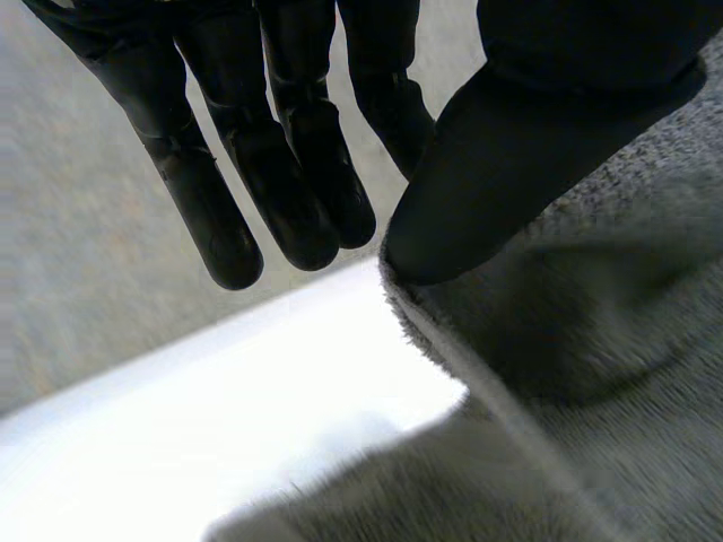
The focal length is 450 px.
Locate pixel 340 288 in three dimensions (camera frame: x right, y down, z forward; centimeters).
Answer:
(-3.1, 1.9, 62.1)

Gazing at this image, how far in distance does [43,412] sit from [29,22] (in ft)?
1.591

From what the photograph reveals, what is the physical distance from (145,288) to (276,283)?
184 mm

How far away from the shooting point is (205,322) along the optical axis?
2.146 feet

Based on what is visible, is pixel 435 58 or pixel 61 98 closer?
pixel 61 98

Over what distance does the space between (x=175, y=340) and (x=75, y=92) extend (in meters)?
0.355

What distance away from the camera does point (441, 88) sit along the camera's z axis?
72.5 cm

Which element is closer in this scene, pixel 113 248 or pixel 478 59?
pixel 113 248

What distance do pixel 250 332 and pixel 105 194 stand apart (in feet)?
0.891

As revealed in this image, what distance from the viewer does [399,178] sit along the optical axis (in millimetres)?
723

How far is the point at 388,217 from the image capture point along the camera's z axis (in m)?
0.728

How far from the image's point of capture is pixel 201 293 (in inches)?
25.54

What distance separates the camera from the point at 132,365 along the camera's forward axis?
24.07 inches

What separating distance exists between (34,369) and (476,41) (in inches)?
32.68

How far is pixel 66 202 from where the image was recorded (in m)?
0.579

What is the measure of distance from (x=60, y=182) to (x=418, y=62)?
0.549 m

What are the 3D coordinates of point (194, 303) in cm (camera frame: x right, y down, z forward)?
(-24.5, 4.2, 64.8)

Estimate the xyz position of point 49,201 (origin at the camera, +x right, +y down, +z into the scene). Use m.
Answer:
(-0.409, -0.096, 0.573)

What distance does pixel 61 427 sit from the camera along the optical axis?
481 mm

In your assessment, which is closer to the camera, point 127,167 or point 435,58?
point 127,167

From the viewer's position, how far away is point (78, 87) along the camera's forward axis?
0.567m
